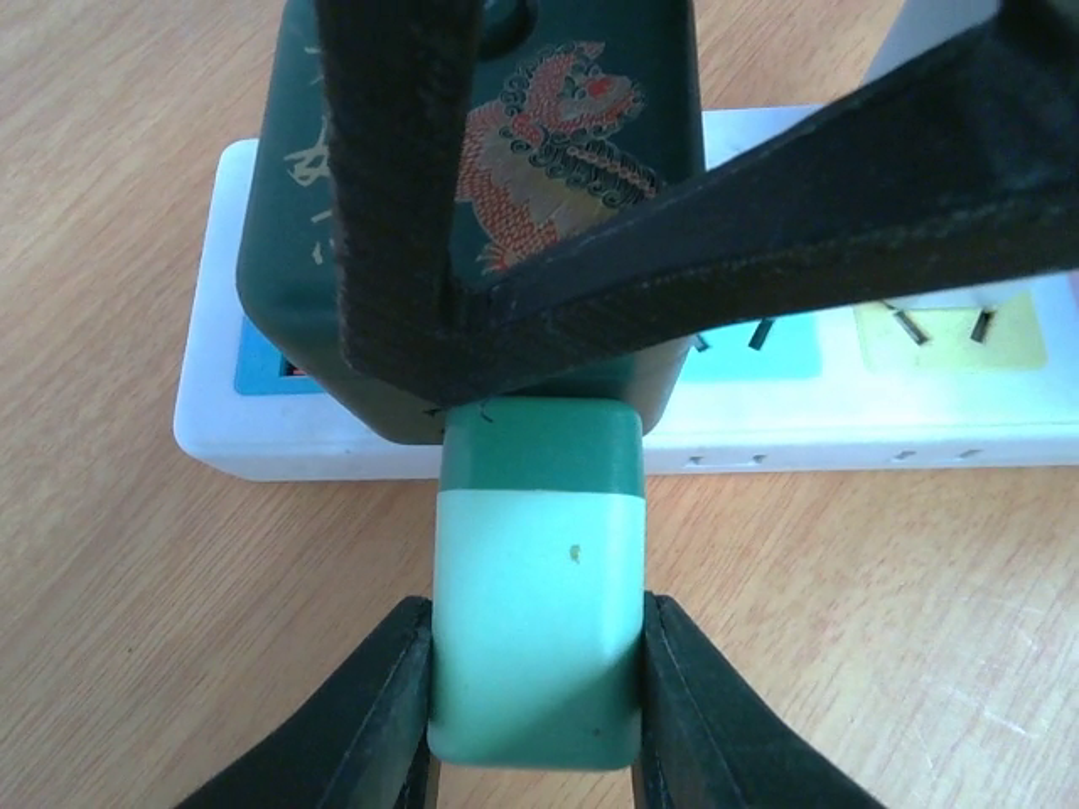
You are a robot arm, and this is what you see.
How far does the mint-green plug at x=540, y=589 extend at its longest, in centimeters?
That's around 4.4 cm.
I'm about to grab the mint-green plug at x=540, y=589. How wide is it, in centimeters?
About 2.6 cm.
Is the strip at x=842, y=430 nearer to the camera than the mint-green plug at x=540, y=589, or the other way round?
The nearer one is the mint-green plug.
